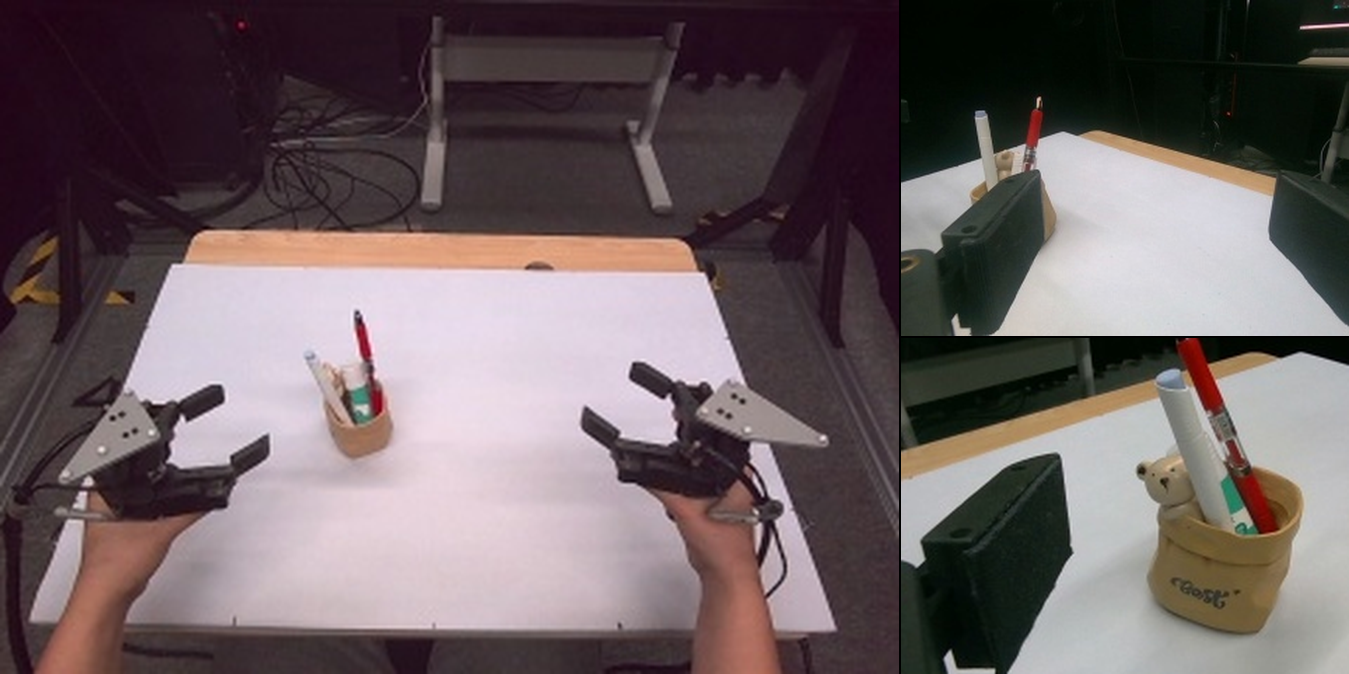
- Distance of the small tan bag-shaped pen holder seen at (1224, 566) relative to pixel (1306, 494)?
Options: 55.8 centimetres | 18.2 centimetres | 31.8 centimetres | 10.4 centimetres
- 18.2 centimetres
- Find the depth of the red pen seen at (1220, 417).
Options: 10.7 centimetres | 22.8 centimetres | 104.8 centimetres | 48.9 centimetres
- 22.8 centimetres
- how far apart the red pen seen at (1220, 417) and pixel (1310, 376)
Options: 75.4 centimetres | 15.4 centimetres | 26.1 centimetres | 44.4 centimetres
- 44.4 centimetres
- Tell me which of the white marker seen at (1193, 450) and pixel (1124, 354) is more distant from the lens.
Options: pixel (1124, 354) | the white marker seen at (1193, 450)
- pixel (1124, 354)
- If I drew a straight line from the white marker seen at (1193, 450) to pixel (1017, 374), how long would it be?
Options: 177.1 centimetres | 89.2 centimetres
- 177.1 centimetres
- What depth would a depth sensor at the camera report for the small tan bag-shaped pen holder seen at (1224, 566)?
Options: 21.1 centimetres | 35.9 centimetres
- 21.1 centimetres
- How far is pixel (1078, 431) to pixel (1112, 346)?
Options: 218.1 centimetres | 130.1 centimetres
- 218.1 centimetres
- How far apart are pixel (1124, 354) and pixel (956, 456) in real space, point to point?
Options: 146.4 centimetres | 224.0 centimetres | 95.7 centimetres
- 224.0 centimetres
